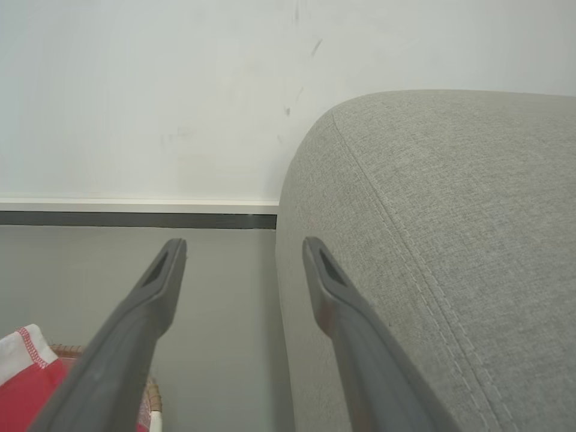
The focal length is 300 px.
the spot at pixel [458, 140] camera range	219 millimeters
the spot at pixel [516, 255] camera depth	142 millimeters
the spot at pixel [451, 150] z distance from camera	210 millimeters
the spot at pixel [498, 417] z-depth	103 millimeters
the spot at pixel [409, 203] distance from the spot at pixel [458, 140]	73 millimeters
far object the spot at pixel [409, 203] vs the spot at pixel [263, 17]	The spot at pixel [263, 17]
the spot at pixel [420, 234] depth	167 millimeters
